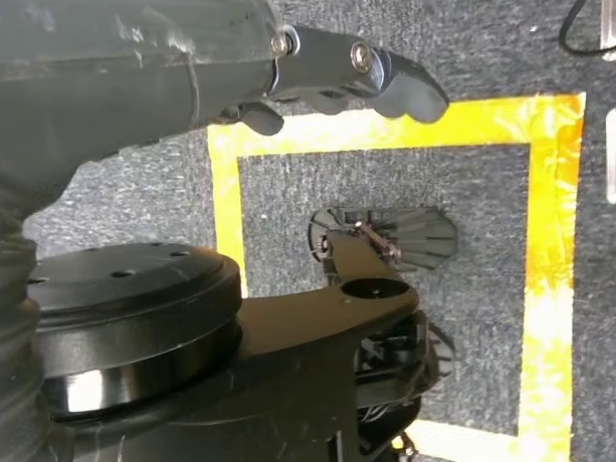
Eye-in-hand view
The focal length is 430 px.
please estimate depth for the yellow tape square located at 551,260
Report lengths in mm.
Looks like 559 mm.
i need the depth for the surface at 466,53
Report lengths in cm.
It's about 56.2 cm away.
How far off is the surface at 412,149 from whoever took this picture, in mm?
I'd say 619 mm.
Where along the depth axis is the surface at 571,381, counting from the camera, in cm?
About 57.8 cm.
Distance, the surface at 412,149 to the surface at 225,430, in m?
Best guess: 0.524 m.
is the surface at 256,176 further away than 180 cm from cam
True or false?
False
